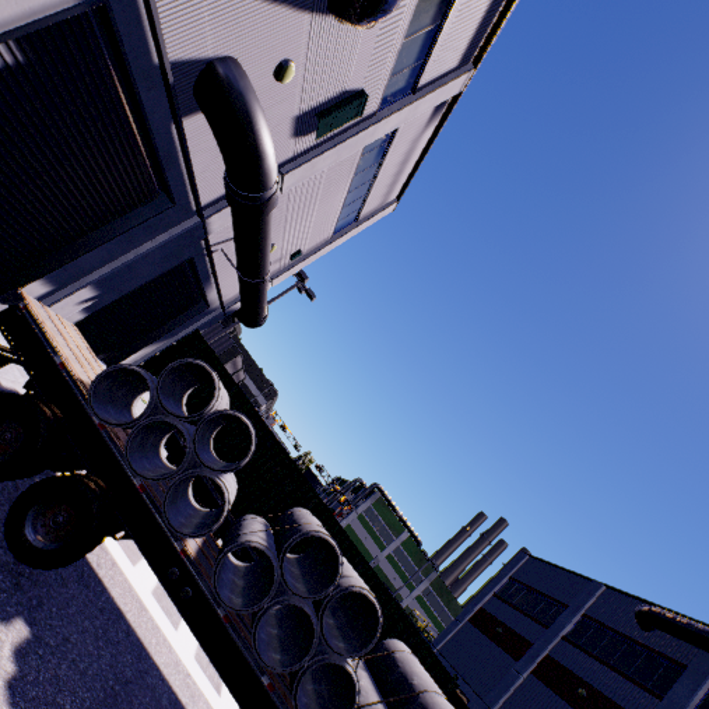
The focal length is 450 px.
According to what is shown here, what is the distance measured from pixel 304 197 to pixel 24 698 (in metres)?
13.6

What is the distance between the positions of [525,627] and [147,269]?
31746 millimetres

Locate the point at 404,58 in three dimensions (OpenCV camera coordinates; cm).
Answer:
(128, -775, 1154)

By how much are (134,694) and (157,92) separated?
8.87 meters

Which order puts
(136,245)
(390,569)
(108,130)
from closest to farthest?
1. (108,130)
2. (136,245)
3. (390,569)

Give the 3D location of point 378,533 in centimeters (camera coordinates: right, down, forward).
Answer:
(375, 2997, 7634)

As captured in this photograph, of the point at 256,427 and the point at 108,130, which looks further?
the point at 256,427

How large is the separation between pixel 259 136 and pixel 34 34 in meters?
3.54

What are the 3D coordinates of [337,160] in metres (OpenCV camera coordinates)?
(-0.54, -5.89, 13.36)

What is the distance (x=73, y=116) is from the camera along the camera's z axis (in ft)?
22.5

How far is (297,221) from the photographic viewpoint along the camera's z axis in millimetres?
16111

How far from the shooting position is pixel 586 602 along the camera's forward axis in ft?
93.1

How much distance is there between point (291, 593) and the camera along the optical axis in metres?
5.92

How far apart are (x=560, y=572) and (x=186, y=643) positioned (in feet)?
103

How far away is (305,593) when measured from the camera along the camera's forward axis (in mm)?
5986

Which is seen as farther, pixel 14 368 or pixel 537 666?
pixel 537 666

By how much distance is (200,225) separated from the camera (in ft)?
37.4

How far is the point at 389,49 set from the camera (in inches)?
414

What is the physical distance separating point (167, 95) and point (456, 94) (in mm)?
11337

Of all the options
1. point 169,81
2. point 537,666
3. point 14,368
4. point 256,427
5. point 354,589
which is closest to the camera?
point 354,589

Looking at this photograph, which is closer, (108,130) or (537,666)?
(108,130)

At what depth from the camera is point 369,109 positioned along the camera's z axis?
40.8 feet

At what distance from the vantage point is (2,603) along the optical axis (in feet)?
15.1
